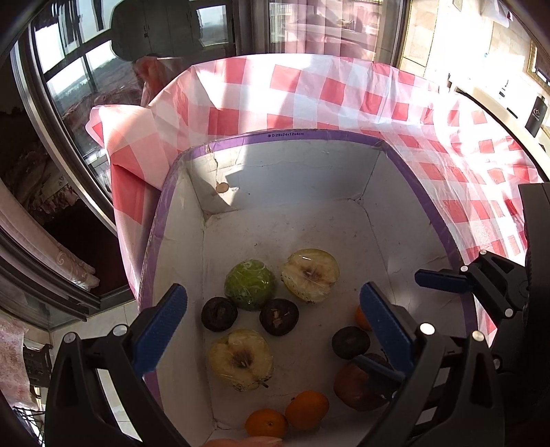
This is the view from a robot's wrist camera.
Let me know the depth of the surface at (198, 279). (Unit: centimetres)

Around 23.4 centimetres

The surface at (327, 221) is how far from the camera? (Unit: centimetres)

Around 29.4 centimetres

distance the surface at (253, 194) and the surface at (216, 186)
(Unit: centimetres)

Around 5.2 centimetres

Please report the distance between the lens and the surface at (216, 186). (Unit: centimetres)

Around 26.2 centimetres

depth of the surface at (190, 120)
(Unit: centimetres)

Around 29.8 centimetres

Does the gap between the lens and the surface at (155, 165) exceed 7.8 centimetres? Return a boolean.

True

